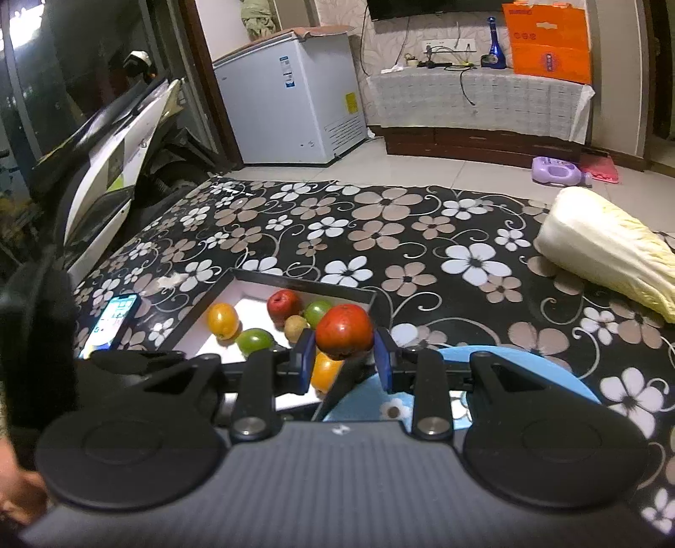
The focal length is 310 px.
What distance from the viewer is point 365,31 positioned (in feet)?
5.717

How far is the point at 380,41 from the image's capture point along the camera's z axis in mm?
1749

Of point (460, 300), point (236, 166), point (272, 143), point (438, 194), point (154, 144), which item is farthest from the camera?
point (236, 166)

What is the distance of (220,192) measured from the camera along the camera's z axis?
2.165ft

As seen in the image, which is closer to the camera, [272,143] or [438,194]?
[438,194]

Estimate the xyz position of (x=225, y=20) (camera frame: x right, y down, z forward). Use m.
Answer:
(-0.898, -1.835, 1.752)

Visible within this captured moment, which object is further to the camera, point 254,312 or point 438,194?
point 438,194

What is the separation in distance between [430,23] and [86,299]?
214.9 cm

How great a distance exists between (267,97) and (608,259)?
200.5 cm

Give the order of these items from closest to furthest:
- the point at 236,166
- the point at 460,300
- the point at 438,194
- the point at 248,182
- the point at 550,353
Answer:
the point at 550,353 → the point at 460,300 → the point at 438,194 → the point at 248,182 → the point at 236,166

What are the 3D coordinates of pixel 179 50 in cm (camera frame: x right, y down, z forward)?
(-124.7, -159.6, 175.7)

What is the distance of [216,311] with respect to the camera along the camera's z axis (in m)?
0.297

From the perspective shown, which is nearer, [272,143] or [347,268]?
[347,268]

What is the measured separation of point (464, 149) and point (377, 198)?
4.445ft

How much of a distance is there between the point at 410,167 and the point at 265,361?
1.724 meters

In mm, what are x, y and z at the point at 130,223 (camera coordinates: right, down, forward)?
(-813, -138, 1003)

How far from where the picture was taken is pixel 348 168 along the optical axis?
5.957 ft

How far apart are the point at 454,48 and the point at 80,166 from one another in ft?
6.747

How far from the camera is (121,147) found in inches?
34.80

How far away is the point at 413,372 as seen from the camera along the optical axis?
9.4 centimetres

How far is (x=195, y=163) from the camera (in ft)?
4.418

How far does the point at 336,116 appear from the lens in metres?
1.851

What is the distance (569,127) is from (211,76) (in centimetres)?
228.1
